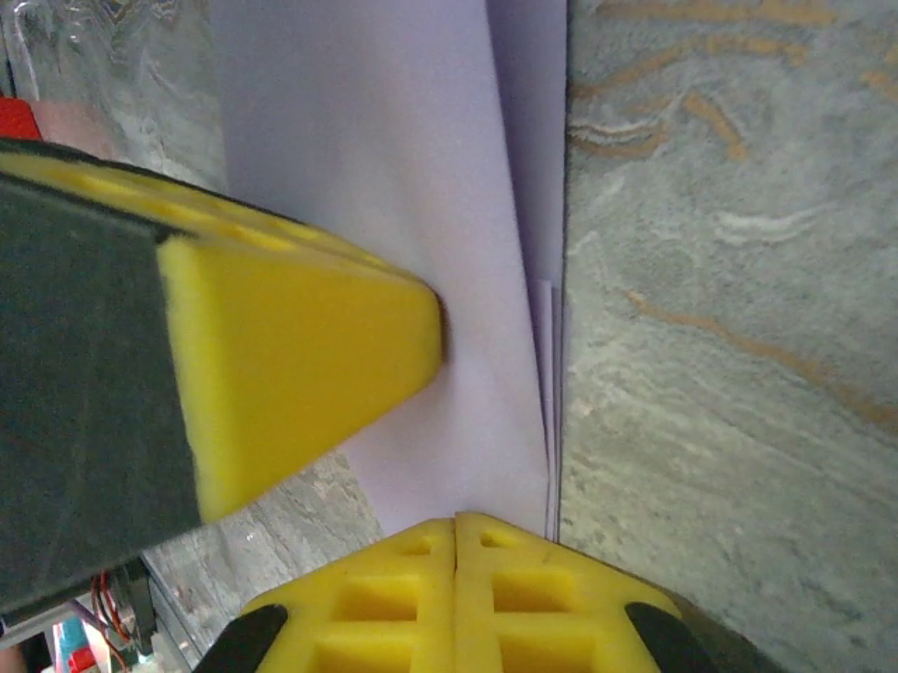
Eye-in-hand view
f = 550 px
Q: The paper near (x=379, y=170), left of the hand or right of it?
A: Left
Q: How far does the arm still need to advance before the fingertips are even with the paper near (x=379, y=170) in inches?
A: 1.0 in
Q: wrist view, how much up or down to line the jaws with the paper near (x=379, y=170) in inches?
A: Up 2.3 in
